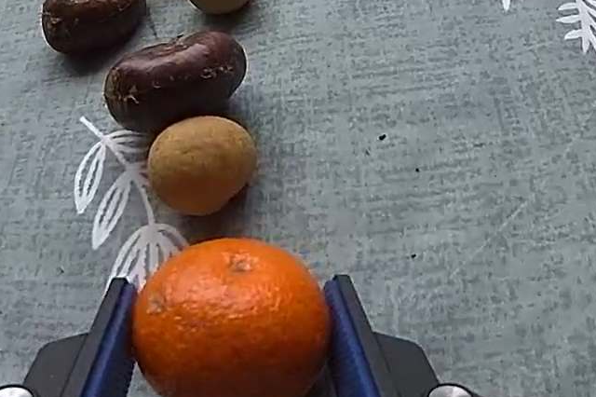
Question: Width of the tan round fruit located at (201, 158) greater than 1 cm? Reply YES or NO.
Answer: YES.

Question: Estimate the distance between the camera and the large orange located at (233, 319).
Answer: 9.9 cm.

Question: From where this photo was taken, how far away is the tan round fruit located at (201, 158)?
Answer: 14.4 cm.

